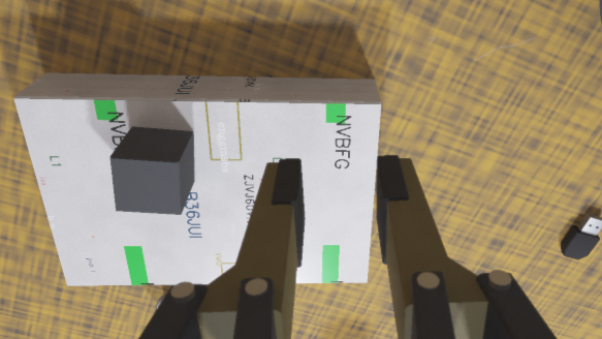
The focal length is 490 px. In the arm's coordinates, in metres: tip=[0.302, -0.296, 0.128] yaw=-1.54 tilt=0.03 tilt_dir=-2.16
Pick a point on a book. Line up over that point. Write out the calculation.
Book: pixel (224, 167)
Spot straight below the gripper: (331, 64)
Offset right in the image ≈ -0.056 m
Offset up in the image ≈ -0.042 m
Image right, in the arm's axes = (cos(yaw), sin(yaw)) = (cos(-1.54), sin(-1.54)) = (0.031, -1.000)
Image up, in the arm's axes = (-sin(yaw), cos(yaw)) = (1.000, 0.031)
Move = offset right · image right + offset up · image up = -0.056 · (0.031, -1.000) + (-0.042) · (1.000, 0.031) = (-0.044, 0.055) m
Target = tip + move = (0.302, -0.296) + (-0.044, 0.055) = (0.258, -0.241) m
Distance to move = √((-0.044)² + 0.055²) = 0.070 m
Lined up before the move (within 0.02 m)? 0.070 ≥ 0.02, so no
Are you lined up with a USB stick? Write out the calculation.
USB stick: pixel (582, 238)
Spot straight below the gripper: (331, 64)
Offset right in the image ≈ 0.156 m
Offset up in the image ≈ -0.121 m
Image right, in the arm's axes = (cos(yaw), sin(yaw)) = (cos(-1.54), sin(-1.54)) = (0.031, -1.000)
Image up, in the arm's axes = (-sin(yaw), cos(yaw)) = (1.000, 0.031)
Move = offset right · image right + offset up · image up = 0.156 · (0.031, -1.000) + (-0.121) · (1.000, 0.031) = (-0.116, -0.160) m
Target = tip + move = (0.302, -0.296) + (-0.116, -0.160) = (0.186, -0.456) m
Distance to move = √((-0.116)² + (-0.160)²) = 0.198 m
Lined up (within 0.02 m)? 0.198 ≥ 0.02, so no
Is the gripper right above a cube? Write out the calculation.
Cube: pixel (153, 171)
Spot straight below the gripper: (331, 64)
Offset right in the image ≈ -0.080 m
Offset up in the image ≈ -0.025 m
Image right, in the arm's axes = (cos(yaw), sin(yaw)) = (cos(-1.54), sin(-1.54)) = (0.031, -1.000)
Image up, in the arm's axes = (-sin(yaw), cos(yaw)) = (1.000, 0.031)
Move = offset right · image right + offset up · image up = -0.080 · (0.031, -1.000) + (-0.025) · (1.000, 0.031) = (-0.027, 0.079) m
Target = tip + move = (0.302, -0.296) + (-0.027, 0.079) = (0.275, -0.217) m
Distance to move = √((-0.027)² + 0.079²) = 0.083 m
Lined up (within 0.02 m)? 0.083 ≥ 0.02, so no
